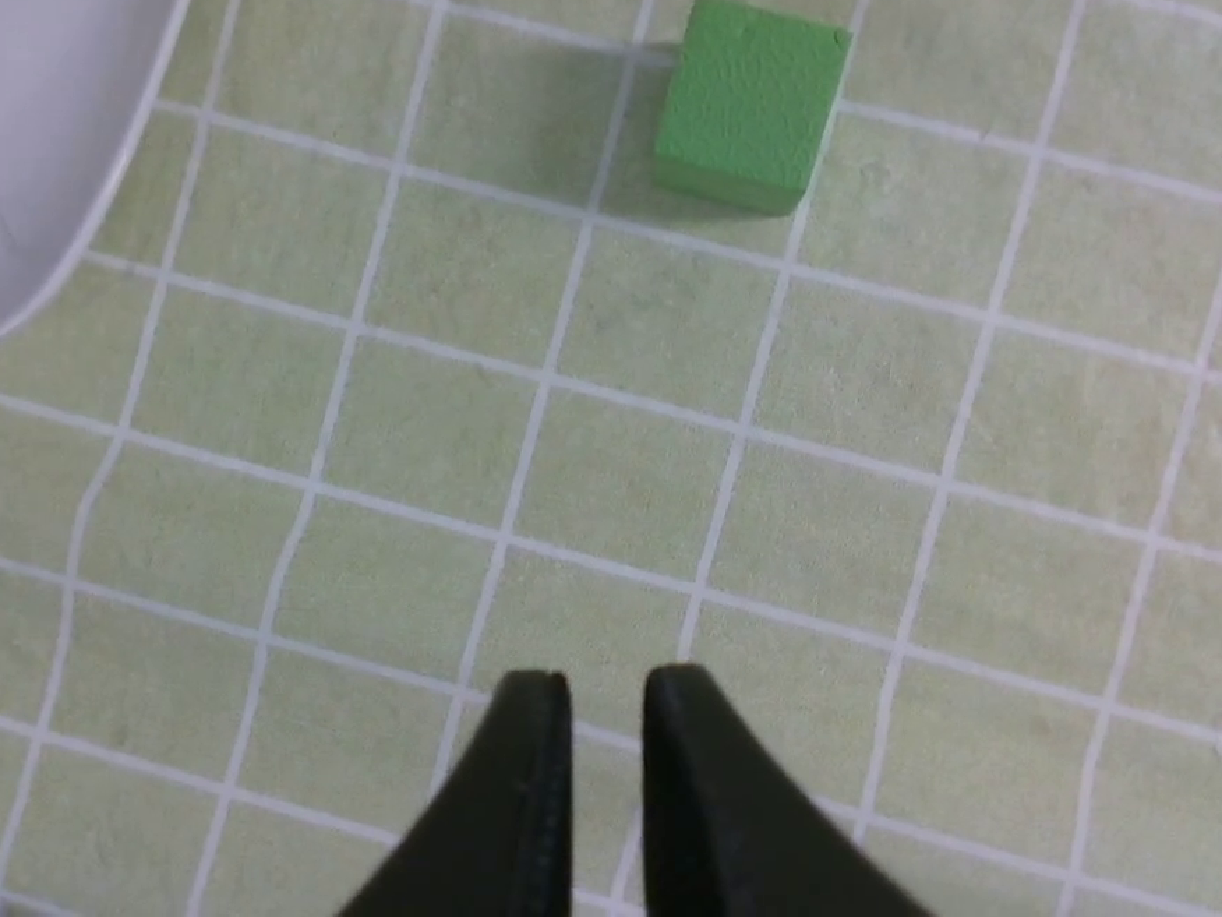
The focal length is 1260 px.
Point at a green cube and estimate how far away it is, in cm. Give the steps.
Location: (758, 77)
Edge pixels: (724, 201), (774, 11)
Size in the image = √((774 - 724)² + (201 - 11)²) = 196 px
True size ≈ 4.2 cm
Depth = focal length · true size / size in the image = 1260 · 4.2 / 196 = 27.0 cm
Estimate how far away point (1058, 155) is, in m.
0.301
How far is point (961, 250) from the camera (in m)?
0.303
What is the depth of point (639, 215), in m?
0.308
